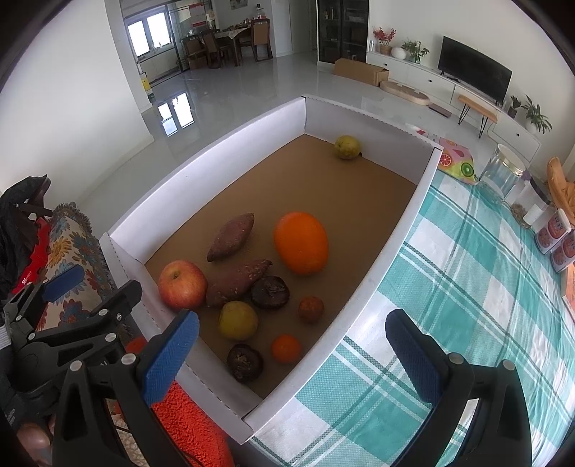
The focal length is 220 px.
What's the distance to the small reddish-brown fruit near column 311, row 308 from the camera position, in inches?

Approximately 10 in.

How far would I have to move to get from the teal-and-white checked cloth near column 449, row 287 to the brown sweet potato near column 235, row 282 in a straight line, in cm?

Approximately 31 cm.

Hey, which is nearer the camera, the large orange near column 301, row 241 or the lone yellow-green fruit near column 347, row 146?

The large orange.

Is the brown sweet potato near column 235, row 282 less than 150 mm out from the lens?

Nope.

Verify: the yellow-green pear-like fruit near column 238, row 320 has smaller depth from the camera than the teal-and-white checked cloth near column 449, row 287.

Yep.

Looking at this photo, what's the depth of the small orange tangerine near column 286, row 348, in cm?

Approximately 23 cm.

